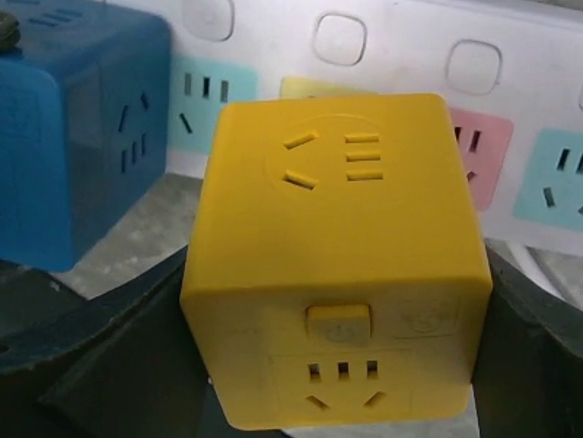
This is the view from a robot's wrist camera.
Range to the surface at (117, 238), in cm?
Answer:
27.8 centimeters
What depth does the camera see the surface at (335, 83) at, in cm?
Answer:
17.5 centimeters
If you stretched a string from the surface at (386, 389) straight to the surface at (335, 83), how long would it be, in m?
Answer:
0.092 meters
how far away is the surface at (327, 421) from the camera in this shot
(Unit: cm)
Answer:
13.9 centimeters
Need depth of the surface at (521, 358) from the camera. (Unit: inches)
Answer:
3.4 inches
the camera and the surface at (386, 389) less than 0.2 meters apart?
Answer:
yes
